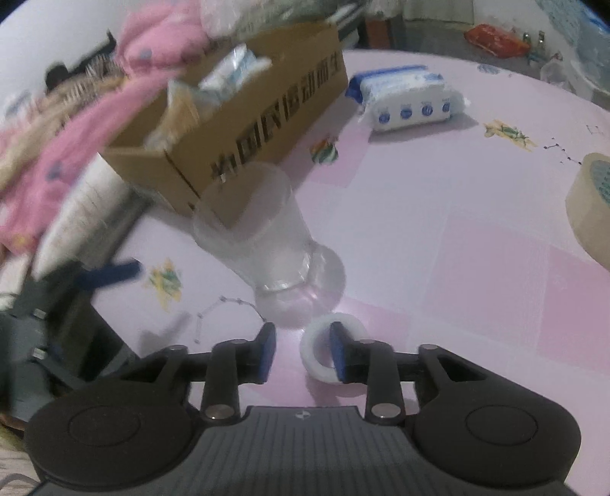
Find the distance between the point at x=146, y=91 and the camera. 0.464 metres
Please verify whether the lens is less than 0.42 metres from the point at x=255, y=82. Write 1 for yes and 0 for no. 1
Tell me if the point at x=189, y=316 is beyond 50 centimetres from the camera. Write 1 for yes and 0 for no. 0
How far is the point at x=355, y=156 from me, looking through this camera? 0.287 metres
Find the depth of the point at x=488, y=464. 0.035 metres
